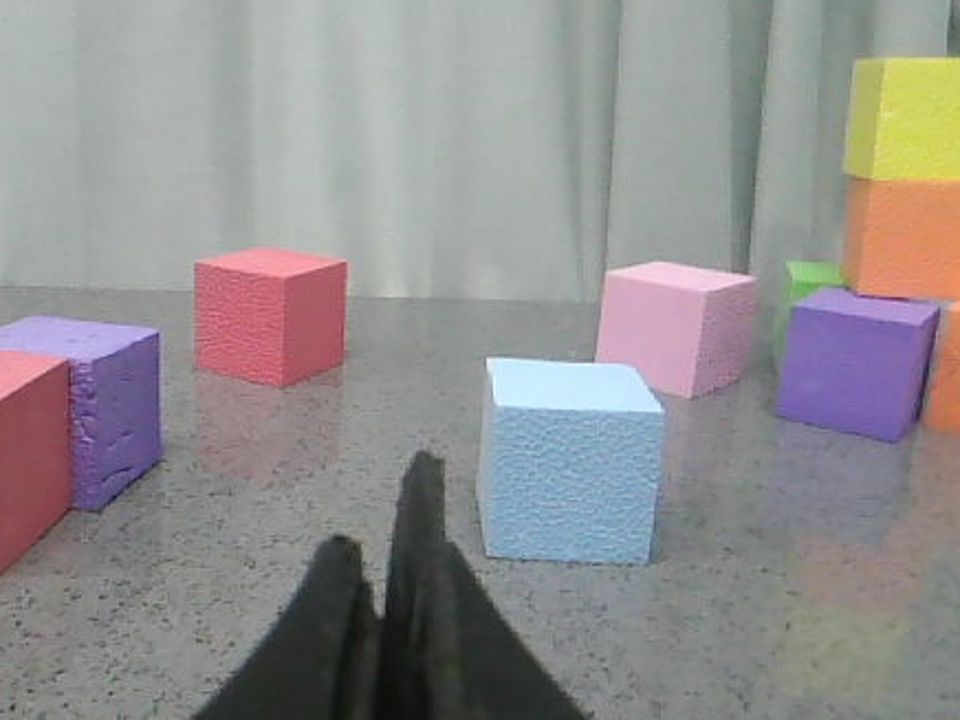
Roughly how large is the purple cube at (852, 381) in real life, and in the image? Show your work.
True size ≈ 6.7 cm
Opposite edges: (845, 429), (866, 299)
Size in pixels = √((866 − 845)² + (429 − 299)²) = 132 px
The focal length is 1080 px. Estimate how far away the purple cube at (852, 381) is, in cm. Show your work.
Depth = focal length × true size ÷ size in pixels = 1080 × 6.7 ÷ 132 = 54.8 cm
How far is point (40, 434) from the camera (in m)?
0.385
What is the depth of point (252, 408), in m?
0.546
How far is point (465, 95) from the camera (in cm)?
76.9
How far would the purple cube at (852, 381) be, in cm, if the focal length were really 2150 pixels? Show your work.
Depth = focal length × true size ÷ size in pixels = 2150 × 6.7 ÷ 132 = 109.1 cm
